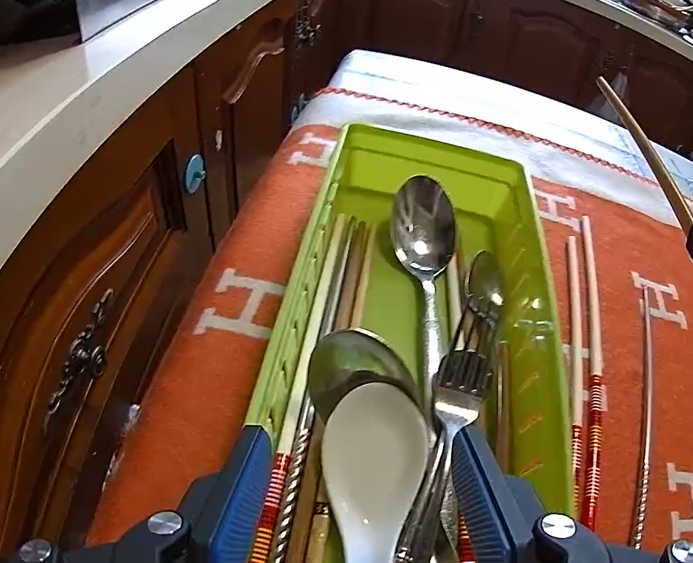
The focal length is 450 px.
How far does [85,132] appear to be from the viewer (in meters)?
0.194

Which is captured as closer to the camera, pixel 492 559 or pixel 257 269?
pixel 492 559

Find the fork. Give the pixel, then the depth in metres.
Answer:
(457, 392), 0.186 metres

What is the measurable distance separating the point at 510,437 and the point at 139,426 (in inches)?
6.46

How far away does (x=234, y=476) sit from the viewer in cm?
9.1

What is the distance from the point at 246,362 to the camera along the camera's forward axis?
0.202 meters

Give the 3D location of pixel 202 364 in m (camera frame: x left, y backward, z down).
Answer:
(0.066, -0.198, 0.037)

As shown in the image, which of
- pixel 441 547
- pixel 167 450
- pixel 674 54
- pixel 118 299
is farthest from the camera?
pixel 674 54

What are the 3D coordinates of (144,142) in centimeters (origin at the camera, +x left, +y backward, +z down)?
(14.7, -29.7, -10.4)

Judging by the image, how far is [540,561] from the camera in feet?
0.215

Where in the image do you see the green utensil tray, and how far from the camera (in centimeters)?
[547, 296], 19.2 centimeters

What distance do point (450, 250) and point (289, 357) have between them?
0.366 feet

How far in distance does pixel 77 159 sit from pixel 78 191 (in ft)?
0.133

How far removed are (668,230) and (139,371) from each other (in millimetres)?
486

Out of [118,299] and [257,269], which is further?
[118,299]

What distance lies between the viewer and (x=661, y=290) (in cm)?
27.8

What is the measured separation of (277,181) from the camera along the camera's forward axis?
11.54 inches

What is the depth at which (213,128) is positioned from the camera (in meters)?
0.430

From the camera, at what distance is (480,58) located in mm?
1031
